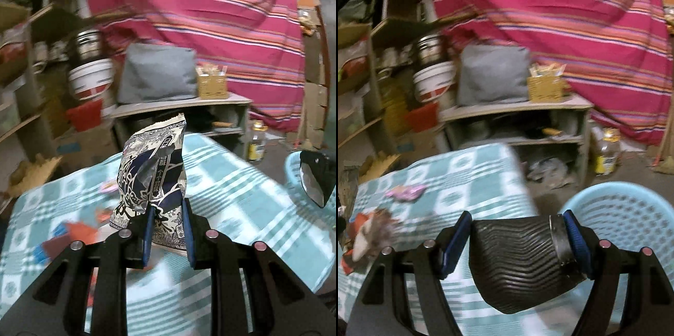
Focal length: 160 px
> How much distance lies between the red bowl at pixel (421, 116) and the pink wrapper at pixel (406, 192), point to point? Answer in a sentence.
Measured point to point, the red bowl at pixel (421, 116) and the pink wrapper at pixel (406, 192) are 588 mm apart.
> checking depth order, the surface at (578, 145) or the surface at (496, 62) nearer the camera? Answer in a sentence.
Between the surface at (578, 145) and the surface at (496, 62), the one more in the foreground is the surface at (496, 62).
> Estimate how far the black ribbed paper cup at pixel (519, 261) lies from the bottle at pixel (606, 153) in the physical scene. Reply in plain English.
Straight-line distance, the bottle at pixel (606, 153) to the black ribbed paper cup at pixel (519, 261): 1061 mm.
